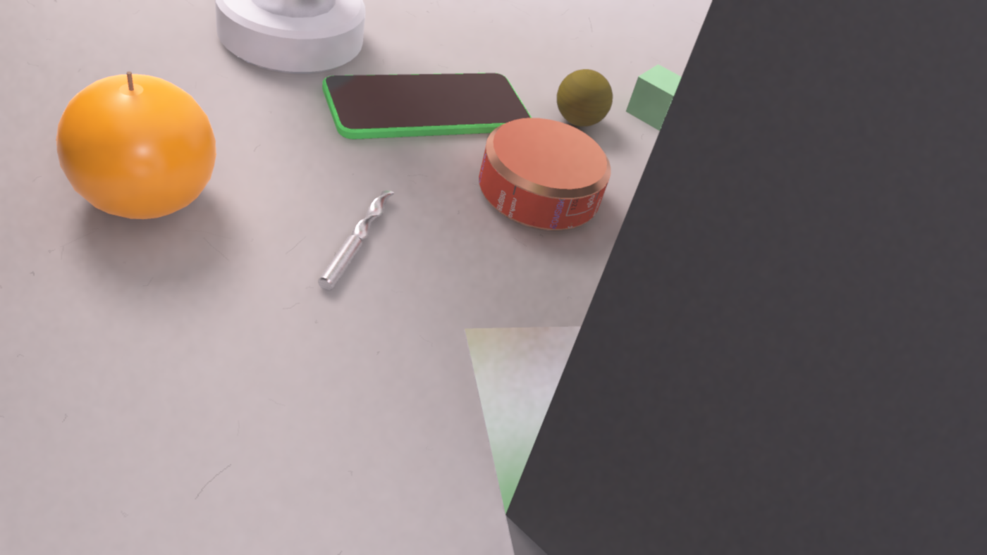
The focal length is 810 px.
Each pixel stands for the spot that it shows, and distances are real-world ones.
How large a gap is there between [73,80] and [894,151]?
20.89 inches

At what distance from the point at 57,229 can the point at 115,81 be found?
0.293 ft

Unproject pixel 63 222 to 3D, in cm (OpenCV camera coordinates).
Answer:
(-24.1, -3.1, 45.4)

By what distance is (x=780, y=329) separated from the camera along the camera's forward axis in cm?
22.9

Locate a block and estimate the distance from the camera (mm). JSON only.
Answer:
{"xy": [653, 96], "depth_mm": 635}

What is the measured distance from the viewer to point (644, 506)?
30.5 cm

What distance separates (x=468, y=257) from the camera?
19.62 inches

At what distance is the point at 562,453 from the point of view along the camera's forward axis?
0.325m

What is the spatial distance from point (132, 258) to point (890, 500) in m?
0.385

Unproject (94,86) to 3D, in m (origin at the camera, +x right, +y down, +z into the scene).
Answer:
(-0.212, -0.101, 0.431)

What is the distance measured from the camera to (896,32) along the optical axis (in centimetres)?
17.6

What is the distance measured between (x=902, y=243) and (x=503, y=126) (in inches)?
14.69

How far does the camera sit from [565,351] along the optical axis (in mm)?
456

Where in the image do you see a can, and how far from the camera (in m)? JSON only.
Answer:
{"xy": [543, 174], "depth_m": 0.515}

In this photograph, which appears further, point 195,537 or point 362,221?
point 362,221

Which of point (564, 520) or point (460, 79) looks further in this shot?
point (460, 79)

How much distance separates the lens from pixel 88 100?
0.422 meters

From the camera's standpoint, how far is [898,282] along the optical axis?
200 mm

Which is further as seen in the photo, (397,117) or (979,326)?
(397,117)
